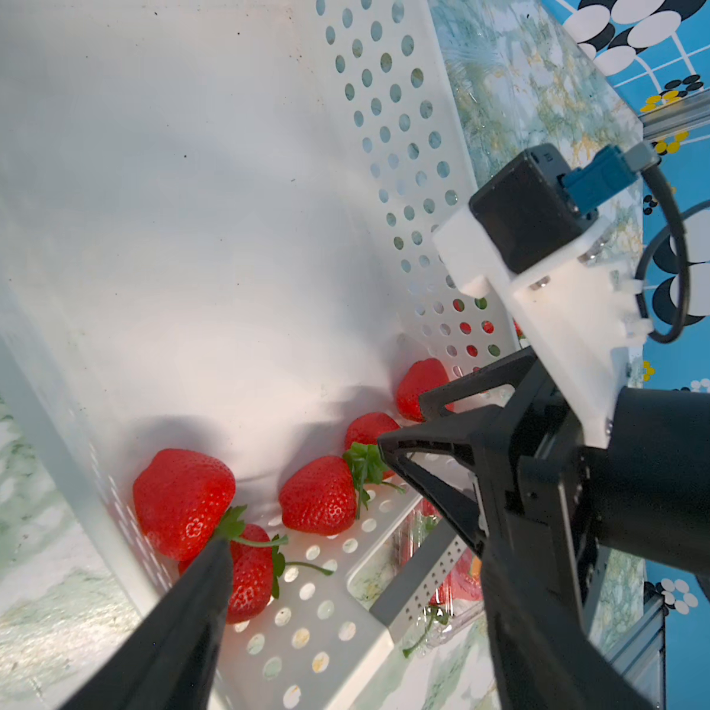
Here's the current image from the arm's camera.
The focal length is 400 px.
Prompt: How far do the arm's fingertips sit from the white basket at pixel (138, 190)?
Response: 180 millimetres

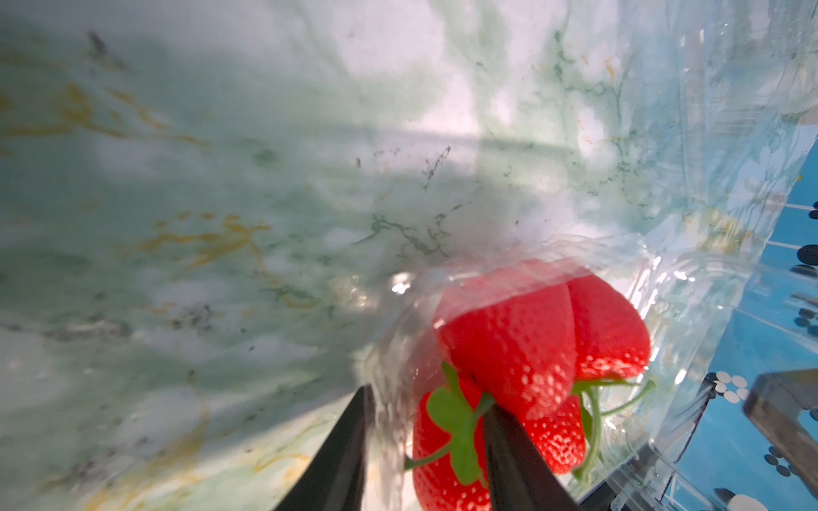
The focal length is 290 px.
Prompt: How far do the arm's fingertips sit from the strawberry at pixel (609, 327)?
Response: 68 millimetres

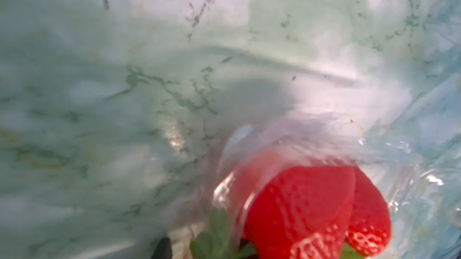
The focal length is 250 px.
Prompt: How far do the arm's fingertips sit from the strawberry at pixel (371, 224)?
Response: 74 millimetres

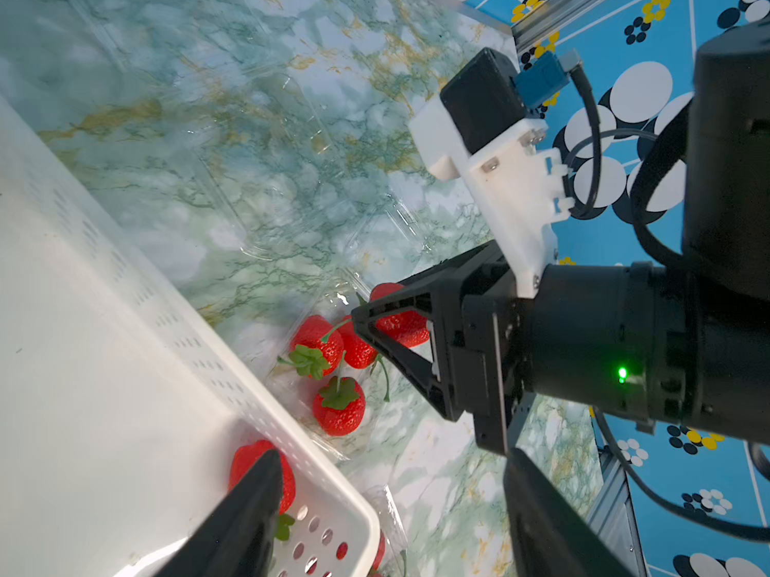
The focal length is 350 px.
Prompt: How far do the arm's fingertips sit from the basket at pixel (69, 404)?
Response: 190 millimetres

